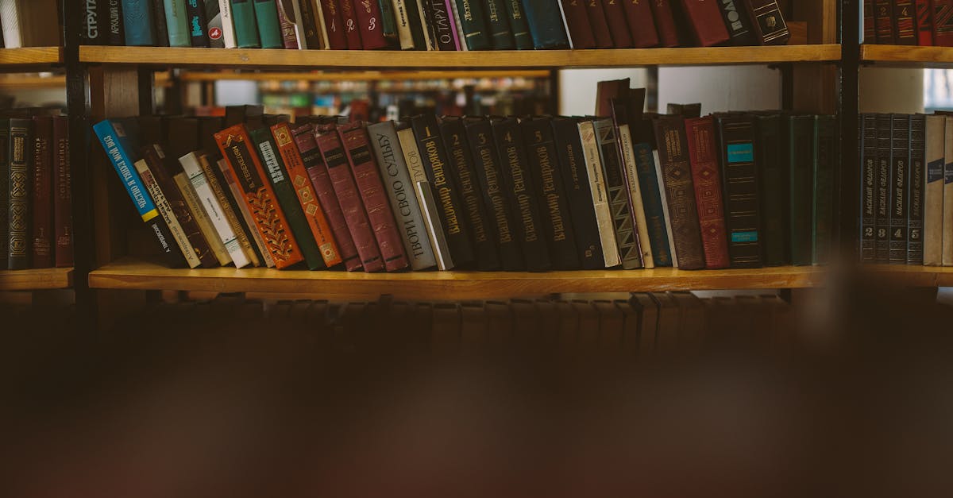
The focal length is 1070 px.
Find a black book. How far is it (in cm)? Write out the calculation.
Location: (520, 192)
Endpoints: (503, 119), (539, 268)
Size in pixels = √((539 − 503)² + (268 − 119)²) = 153 px
Actual size ≈ 20.4 cm
Depth = focal length × actual size / size in pixels = 1070 × 20.4 / 153 = 142.7 cm
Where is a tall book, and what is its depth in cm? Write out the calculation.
Location: (680, 191)
Endpoints: (666, 117), (692, 269)
Size in pixels = √((692 − 666)² + (269 − 117)²) = 154 px
Actual size ≈ 20.8 cm
Depth = focal length × actual size / size in pixels = 1070 × 20.8 / 154 = 144.5 cm
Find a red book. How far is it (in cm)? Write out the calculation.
Location: (708, 191)
Endpoints: (699, 118), (718, 267)
Size in pixels = √((718 − 699)² + (267 − 118)²) = 150 px
Actual size ≈ 20.2 cm
Depth = focal length × actual size / size in pixels = 1070 × 20.2 / 150 = 144.1 cm
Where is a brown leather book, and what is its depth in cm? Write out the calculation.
Location: (373, 194)
Endpoints: (349, 124), (399, 269)
Size in pixels = √((399 − 349)² + (269 − 124)²) = 153 px
Actual size ≈ 20.4 cm
Depth = focal length × actual size / size in pixels = 1070 × 20.4 / 153 = 142.7 cm
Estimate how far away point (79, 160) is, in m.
1.435
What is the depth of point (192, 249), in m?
1.471
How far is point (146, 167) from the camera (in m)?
1.457
